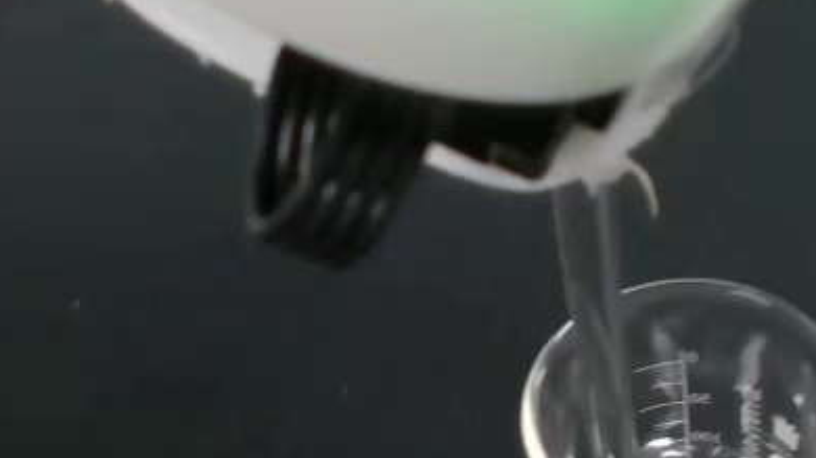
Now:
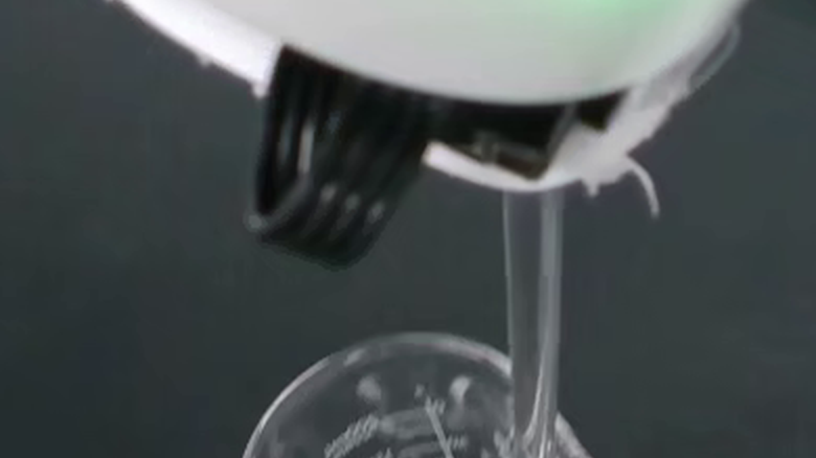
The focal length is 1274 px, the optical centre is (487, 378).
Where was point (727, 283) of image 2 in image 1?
out of view
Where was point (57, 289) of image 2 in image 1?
[249, 278]
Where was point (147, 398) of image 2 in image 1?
[345, 379]
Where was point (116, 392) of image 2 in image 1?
[313, 373]
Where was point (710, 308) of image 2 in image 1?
out of view
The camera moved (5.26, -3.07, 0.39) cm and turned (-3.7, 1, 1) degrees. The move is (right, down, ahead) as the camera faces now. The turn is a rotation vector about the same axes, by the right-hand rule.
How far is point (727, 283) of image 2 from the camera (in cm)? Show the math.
In image 1: out of view, so can't triangulate
Depth ~ 38.3 cm
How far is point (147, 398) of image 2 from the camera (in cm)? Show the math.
In image 1: (345, 379)
Lens distortion: small
Without the rotation = (345, 379) rotated by (3.7, -1, -1) degrees = (321, 299)
Parallax in x = 321 - 147 = 174 px
Pixels from centre = 321 - 487 = -166 px
Depth = (focal length * move right - pixels from centre * move ahead) / parallax = (1274 * 5.26 - (-166) * 0.39) / 174 = (6701.24 - (-64.74)) / 174 = 6765.98 / 174 = 38.9 cm
